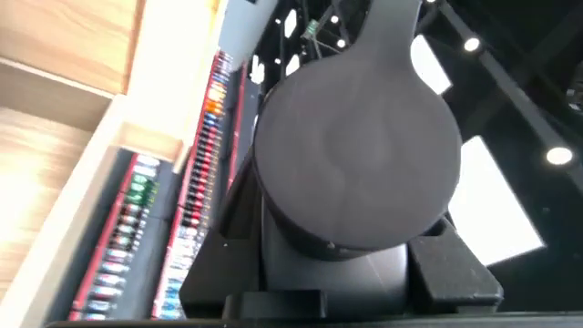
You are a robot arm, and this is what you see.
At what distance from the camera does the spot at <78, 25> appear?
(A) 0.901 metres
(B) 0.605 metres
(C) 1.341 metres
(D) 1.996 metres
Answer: B
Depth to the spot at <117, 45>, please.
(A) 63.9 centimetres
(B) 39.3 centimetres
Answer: A
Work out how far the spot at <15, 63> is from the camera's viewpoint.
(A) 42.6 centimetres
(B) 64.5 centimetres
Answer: B
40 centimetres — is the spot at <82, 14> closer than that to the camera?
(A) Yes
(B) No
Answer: B
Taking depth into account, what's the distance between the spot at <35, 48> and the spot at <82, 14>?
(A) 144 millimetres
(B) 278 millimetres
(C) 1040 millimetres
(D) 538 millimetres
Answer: A
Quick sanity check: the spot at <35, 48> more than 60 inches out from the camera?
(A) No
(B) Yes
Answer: A
